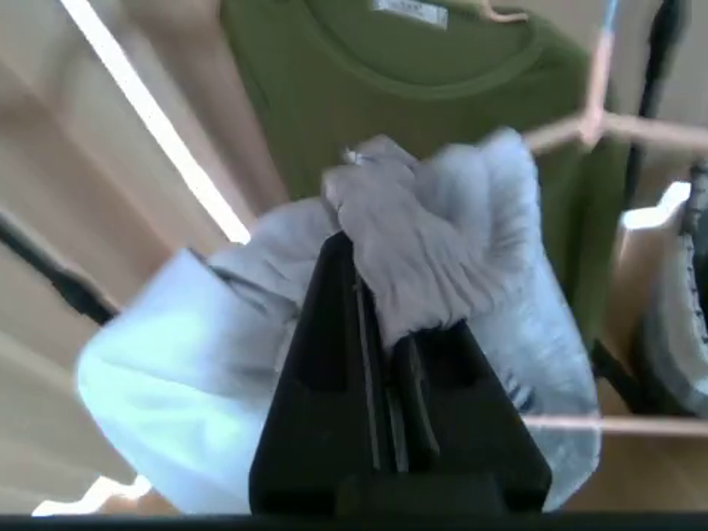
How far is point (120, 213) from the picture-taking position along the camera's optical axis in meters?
0.649

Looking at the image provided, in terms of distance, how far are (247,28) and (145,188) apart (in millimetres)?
267

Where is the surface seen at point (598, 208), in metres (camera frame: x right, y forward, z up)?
(0.208, 0.417, 0.049)

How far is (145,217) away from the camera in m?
0.672

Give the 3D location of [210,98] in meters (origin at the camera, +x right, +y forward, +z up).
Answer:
(-0.177, 0.581, 0.206)

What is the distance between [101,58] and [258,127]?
20.5cm

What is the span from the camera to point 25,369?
779 mm

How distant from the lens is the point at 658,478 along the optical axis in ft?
3.256

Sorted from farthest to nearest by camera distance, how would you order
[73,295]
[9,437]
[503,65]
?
[9,437] → [73,295] → [503,65]

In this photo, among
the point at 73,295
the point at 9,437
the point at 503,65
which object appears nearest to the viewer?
the point at 503,65

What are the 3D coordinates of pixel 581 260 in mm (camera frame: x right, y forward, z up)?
(220, 472, 5)

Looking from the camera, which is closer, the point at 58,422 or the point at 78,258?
the point at 78,258

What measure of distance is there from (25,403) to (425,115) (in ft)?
2.851

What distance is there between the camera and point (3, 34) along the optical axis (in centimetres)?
44.3

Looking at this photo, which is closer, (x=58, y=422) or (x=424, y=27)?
(x=424, y=27)

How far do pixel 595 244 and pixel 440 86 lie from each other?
0.204 meters

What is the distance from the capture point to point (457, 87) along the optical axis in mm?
398

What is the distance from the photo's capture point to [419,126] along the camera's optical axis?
0.454 meters

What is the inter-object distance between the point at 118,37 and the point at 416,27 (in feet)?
1.034

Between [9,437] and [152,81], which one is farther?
[9,437]

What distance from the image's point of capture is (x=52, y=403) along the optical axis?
86.9 cm

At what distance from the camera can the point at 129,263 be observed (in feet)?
2.334

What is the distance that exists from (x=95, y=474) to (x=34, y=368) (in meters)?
0.468
